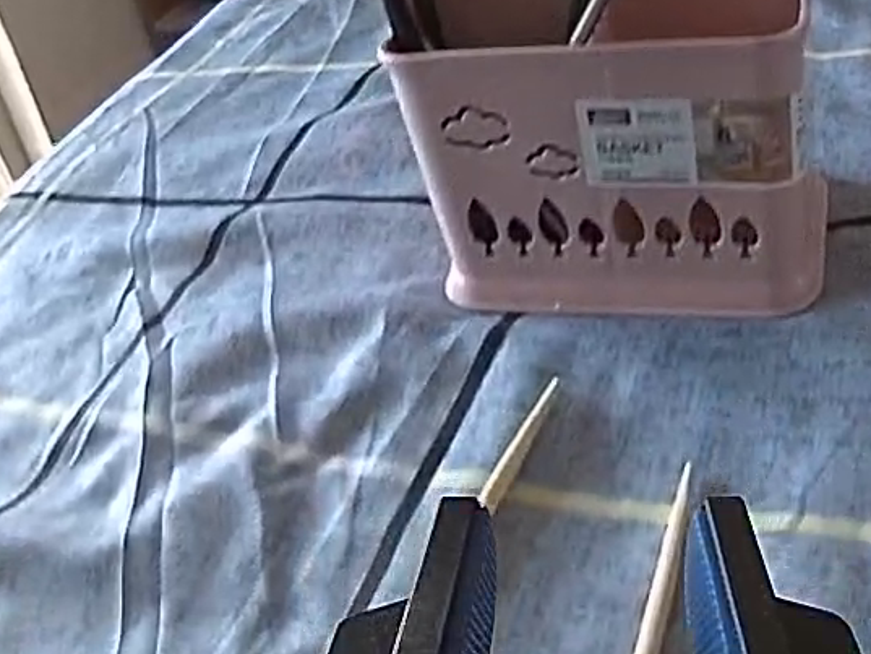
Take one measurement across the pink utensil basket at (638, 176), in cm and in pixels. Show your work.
Physical size ≈ 13.9 cm
Edge pixels: (403, 114), (803, 87)
Size in pixels = √((803 - 403)² + (114 - 87)²) = 401 px
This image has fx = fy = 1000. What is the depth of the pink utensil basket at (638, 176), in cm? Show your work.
Depth = focal length × physical size / size in pixels = 1000 × 13.9 / 401 = 34.7 cm
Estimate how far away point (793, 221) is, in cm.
34.6
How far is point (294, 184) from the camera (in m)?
0.494
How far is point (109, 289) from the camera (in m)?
0.445
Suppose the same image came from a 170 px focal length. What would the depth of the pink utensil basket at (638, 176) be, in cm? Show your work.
Depth = focal length × physical size / size in pixels = 170 × 13.9 / 401 = 5.9 cm
